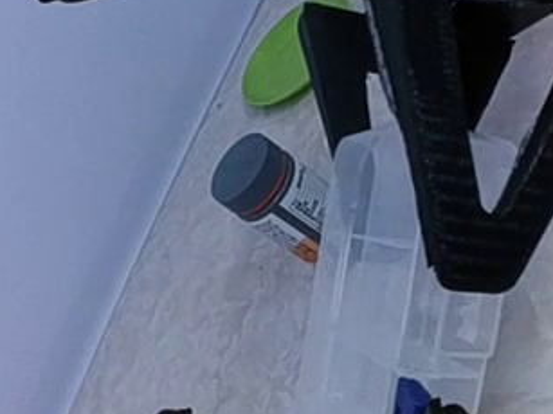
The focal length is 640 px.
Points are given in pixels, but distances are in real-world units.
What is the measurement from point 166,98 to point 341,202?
62.8cm

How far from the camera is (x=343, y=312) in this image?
167mm

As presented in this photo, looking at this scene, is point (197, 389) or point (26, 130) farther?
point (26, 130)

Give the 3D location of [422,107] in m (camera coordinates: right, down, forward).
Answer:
(0.025, -0.017, 0.106)

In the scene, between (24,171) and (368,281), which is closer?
(368,281)

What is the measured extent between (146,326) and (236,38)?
43.5 cm

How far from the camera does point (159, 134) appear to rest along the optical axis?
758 millimetres

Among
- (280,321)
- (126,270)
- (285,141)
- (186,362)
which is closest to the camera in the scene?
(280,321)

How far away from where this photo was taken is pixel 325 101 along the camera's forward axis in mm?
184

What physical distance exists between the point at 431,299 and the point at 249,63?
23.83 inches

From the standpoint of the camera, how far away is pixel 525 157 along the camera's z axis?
0.366ft

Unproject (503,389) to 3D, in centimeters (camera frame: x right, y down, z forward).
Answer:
(11.6, 9.8, 31.1)

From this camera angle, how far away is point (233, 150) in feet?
1.362

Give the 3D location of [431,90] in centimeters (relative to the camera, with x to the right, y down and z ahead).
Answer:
(2.6, -1.9, 10.5)

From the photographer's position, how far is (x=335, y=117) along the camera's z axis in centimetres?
18.3

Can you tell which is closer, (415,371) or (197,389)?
(415,371)

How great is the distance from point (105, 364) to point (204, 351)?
6.13 inches

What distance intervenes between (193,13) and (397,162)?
2.334ft

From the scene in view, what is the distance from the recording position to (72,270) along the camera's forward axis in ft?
2.214

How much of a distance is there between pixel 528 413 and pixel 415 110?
0.245m

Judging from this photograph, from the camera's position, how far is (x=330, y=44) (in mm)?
184

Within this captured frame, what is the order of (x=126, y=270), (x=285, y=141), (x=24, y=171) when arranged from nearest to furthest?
(x=285, y=141) → (x=24, y=171) → (x=126, y=270)

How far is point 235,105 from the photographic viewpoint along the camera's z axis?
71.1 cm
